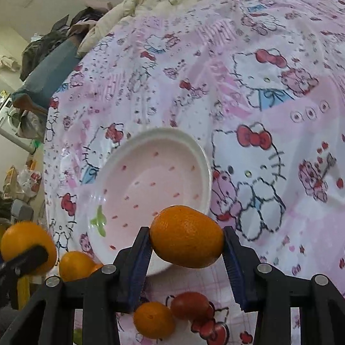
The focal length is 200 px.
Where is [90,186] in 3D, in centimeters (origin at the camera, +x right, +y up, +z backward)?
(-14.5, -2.3, -32.4)

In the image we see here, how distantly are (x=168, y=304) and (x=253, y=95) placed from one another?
0.284m

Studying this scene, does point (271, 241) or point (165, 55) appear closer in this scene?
point (271, 241)

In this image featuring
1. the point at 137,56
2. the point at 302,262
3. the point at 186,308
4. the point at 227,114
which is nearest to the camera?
the point at 302,262

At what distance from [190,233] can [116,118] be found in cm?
34.0

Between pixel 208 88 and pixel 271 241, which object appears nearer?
pixel 271 241

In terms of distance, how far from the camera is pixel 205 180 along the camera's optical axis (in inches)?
8.32

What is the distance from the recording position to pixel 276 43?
25.1cm

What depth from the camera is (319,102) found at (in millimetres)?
179

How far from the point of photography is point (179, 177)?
250 millimetres

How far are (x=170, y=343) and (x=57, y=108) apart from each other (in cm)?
57.5

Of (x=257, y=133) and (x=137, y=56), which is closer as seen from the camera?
(x=257, y=133)

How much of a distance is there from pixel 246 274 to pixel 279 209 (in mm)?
122

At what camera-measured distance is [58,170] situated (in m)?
0.381

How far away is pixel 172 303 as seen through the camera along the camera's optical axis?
164mm

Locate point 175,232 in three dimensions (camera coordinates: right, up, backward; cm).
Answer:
(0.2, -3.2, -10.2)

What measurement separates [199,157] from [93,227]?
0.180 metres

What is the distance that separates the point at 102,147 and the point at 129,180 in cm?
11.2

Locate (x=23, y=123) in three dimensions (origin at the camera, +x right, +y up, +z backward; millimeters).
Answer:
(-673, 228, -674)

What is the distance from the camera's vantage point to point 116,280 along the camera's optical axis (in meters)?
0.074

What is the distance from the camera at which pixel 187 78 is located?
1.050ft

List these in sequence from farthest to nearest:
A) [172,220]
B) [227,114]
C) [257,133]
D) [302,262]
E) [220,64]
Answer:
1. [220,64]
2. [227,114]
3. [257,133]
4. [302,262]
5. [172,220]

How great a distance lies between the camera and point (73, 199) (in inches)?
12.69
